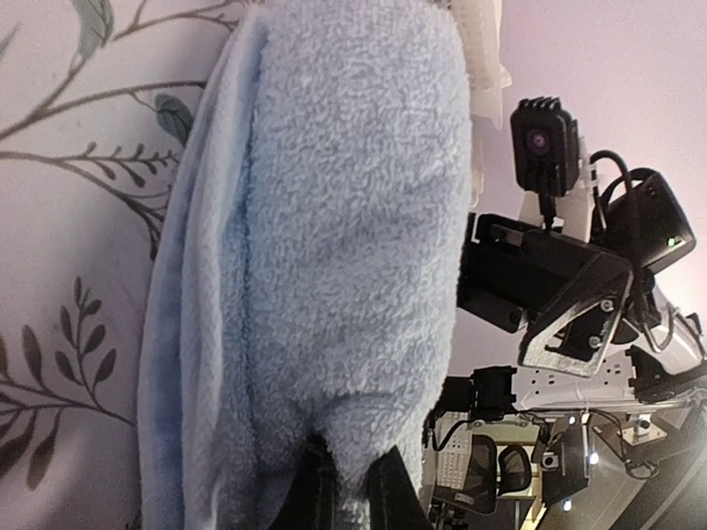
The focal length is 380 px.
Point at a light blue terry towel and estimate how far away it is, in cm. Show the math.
Pixel: (301, 319)
Endpoints: (160, 248), (455, 287)
Apparent size = √((455 - 160)² + (287 - 248)²) = 298 px
Actual size ≈ 6.5 cm
Distance = focal length · actual size / apparent size = 380 · 6.5 / 298 = 8.3 cm
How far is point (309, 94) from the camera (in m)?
0.077
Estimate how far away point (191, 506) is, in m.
0.062
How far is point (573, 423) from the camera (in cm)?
79.3
